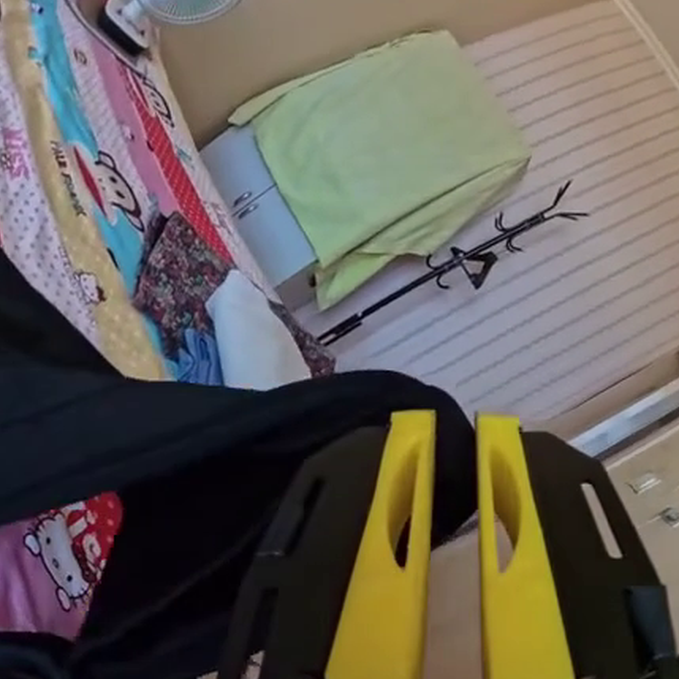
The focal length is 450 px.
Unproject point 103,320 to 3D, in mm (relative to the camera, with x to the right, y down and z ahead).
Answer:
(-313, -34, 567)

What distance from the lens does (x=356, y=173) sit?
5.900 feet

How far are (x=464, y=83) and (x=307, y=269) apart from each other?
107.4 cm

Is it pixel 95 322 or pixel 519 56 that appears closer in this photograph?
pixel 95 322

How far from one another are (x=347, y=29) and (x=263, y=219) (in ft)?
2.818

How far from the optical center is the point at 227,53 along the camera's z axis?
1.535 metres

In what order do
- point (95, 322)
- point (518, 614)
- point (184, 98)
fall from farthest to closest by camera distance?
point (184, 98)
point (95, 322)
point (518, 614)

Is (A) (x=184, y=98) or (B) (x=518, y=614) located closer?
(B) (x=518, y=614)

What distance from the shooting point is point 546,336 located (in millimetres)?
1951

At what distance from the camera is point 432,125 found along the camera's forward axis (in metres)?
1.788

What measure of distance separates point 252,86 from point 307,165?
0.433 m

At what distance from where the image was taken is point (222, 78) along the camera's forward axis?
164.8 cm

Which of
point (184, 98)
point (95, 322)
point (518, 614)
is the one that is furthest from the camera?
point (184, 98)

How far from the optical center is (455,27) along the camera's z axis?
72.40 inches

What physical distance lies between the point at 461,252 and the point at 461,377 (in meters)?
0.587

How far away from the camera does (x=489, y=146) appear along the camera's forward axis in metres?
1.774

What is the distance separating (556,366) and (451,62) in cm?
150.9

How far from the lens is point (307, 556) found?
0.078 metres

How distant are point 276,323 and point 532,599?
73.1 cm

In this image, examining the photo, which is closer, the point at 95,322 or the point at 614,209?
the point at 95,322

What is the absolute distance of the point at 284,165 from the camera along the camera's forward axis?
1838mm

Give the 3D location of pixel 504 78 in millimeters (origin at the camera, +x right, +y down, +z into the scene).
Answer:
(720, -1334, 1949)

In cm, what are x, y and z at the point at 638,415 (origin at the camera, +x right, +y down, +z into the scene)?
(104.0, 24.0, 130.2)
